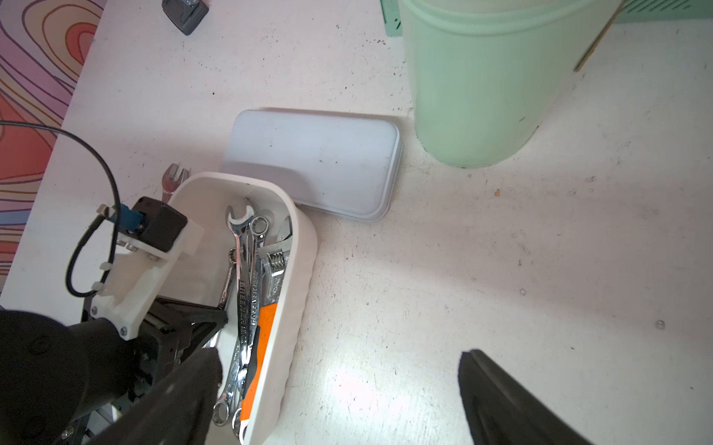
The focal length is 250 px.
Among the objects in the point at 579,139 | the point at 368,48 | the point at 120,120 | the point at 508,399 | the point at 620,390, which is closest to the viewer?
the point at 508,399

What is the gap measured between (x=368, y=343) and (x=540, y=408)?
0.182 m

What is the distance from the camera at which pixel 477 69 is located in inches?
4.92

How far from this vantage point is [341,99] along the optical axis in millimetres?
294

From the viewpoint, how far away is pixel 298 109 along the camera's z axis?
31.4cm

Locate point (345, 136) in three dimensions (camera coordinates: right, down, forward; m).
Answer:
(-0.001, -0.080, 0.251)

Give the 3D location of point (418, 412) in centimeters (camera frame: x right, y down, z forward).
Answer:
(6.1, 15.0, 21.0)

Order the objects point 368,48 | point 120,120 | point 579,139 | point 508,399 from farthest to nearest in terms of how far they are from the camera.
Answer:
1. point 120,120
2. point 368,48
3. point 579,139
4. point 508,399

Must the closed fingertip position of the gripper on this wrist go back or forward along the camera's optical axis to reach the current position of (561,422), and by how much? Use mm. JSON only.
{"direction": "back", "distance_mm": 34}

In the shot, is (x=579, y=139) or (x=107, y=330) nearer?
(x=107, y=330)

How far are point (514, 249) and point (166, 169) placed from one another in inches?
17.91

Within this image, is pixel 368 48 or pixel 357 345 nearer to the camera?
pixel 357 345

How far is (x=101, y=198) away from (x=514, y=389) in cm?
57.8

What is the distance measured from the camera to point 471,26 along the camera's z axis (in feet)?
0.344

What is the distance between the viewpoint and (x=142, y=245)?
0.617ft

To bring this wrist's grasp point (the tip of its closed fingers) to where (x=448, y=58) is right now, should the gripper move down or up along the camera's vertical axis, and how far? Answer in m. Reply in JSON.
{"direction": "up", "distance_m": 0.128}

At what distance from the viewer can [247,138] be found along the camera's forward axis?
0.977 feet

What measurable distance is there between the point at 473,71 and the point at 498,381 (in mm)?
129

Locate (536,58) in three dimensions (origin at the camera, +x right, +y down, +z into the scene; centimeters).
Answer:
(8.8, -7.2, 11.6)

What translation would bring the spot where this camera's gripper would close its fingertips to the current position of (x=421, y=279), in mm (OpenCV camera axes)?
(68, -2, 133)

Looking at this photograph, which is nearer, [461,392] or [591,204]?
[461,392]

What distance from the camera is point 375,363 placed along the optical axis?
22.9 cm

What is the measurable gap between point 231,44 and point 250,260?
0.316m

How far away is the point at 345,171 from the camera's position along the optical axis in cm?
24.4

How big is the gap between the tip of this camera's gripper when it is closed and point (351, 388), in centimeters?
16.6

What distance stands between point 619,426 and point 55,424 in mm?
324

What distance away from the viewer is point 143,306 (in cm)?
18.4
